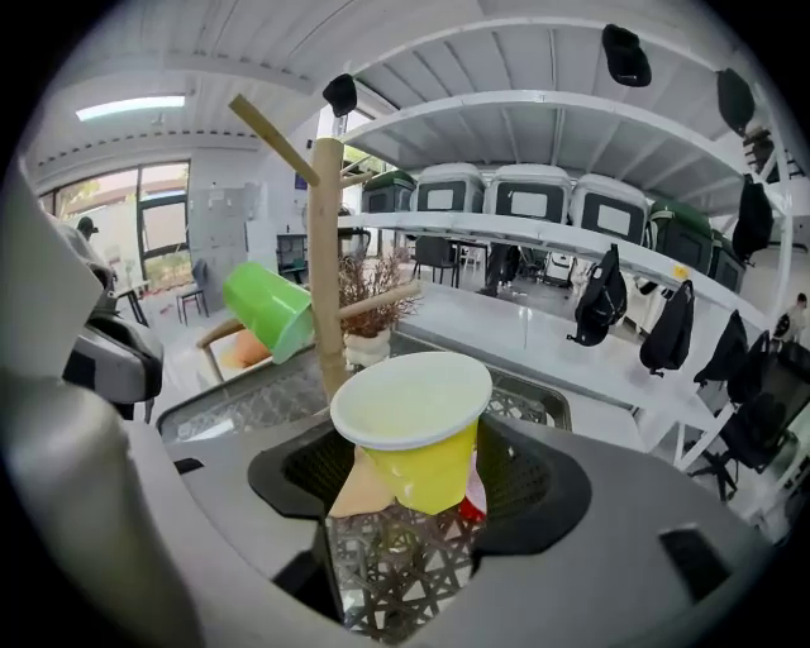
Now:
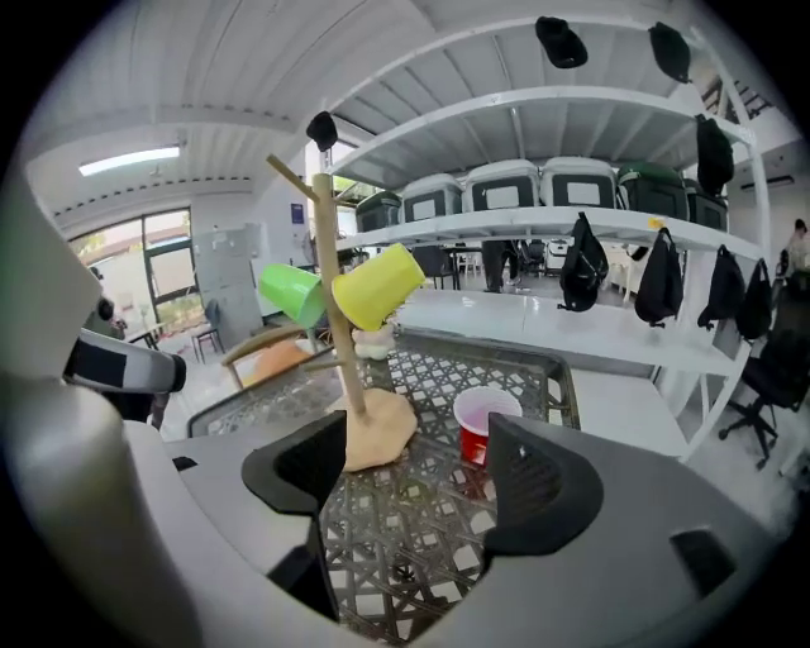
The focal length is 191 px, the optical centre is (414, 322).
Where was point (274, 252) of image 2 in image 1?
[271, 216]
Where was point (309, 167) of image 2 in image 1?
[321, 132]
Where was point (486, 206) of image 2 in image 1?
[510, 211]
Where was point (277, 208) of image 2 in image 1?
[282, 170]
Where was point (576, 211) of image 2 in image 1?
[607, 241]
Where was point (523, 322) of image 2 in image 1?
[524, 344]
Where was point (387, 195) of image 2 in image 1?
[401, 176]
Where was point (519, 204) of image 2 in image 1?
[545, 216]
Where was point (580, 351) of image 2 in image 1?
[576, 382]
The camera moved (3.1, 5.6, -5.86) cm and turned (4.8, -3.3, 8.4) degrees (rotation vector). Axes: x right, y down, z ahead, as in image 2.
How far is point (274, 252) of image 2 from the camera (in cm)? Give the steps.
Same point in image 1: (271, 216)
Lens distortion: too large to triangulate
Depth by eye ≈ 318.2 cm
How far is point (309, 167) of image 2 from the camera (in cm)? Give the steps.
Same point in image 1: (321, 132)
Lens distortion: too large to triangulate
Depth by eye ≈ 343.1 cm
